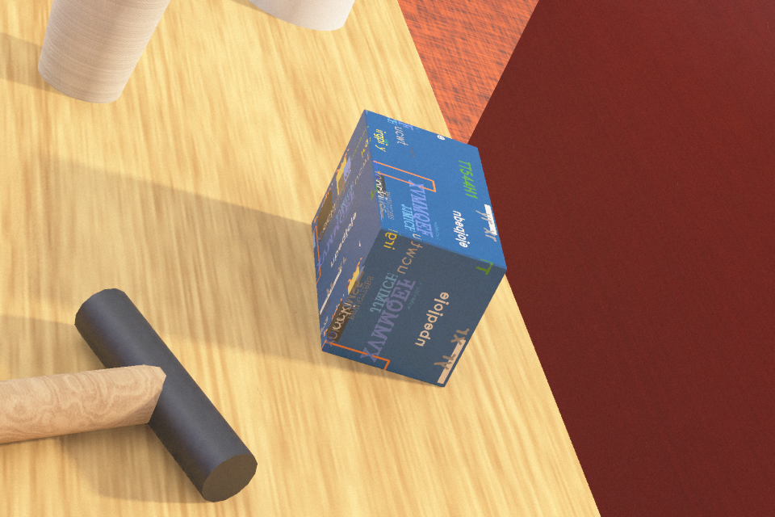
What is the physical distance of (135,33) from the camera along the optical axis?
0.980m

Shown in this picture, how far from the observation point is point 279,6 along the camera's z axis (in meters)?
1.193

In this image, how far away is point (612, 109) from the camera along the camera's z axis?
175.1cm

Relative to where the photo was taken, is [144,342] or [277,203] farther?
[277,203]

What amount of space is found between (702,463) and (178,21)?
590 mm

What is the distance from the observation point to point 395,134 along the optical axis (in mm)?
942

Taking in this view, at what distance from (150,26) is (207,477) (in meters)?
0.325

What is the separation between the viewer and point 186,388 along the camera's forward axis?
0.772 metres

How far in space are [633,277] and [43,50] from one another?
76.7cm

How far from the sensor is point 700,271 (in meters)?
1.532

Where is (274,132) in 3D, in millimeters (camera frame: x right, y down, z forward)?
(-66, -73, 1061)

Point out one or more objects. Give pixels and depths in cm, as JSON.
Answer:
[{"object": "hammer", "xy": [131, 399], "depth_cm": 76.0}]

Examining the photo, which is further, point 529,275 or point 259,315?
point 529,275

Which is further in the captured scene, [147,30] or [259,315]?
[147,30]

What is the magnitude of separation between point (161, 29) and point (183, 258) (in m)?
0.250

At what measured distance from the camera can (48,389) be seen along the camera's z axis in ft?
2.414

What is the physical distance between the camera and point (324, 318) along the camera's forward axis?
2.959ft

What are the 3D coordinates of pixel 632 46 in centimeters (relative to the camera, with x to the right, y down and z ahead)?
(23.3, -20.2, 174.3)
